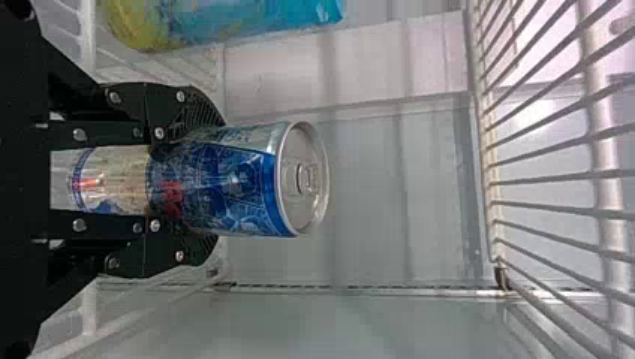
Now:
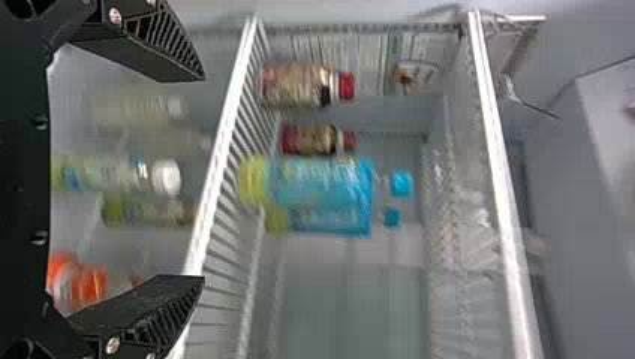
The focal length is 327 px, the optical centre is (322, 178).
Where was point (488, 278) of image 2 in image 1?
out of view
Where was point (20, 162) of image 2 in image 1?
on the gripper
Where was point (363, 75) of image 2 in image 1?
out of view
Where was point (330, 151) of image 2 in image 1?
out of view
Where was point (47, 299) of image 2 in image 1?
on the gripper
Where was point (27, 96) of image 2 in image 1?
on the gripper
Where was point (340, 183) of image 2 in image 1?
out of view
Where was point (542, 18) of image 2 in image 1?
out of view
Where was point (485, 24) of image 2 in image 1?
out of view
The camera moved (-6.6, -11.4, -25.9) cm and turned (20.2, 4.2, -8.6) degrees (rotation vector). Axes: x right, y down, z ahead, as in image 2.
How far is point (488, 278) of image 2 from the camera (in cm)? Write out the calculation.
Match in image 1: out of view, so can't triangulate
Estimated depth ≈ 32.5 cm
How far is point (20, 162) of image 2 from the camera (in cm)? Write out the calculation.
Match in image 1: it moves with the camera, so can't triangulate
Estimated depth ≈ 7.3 cm
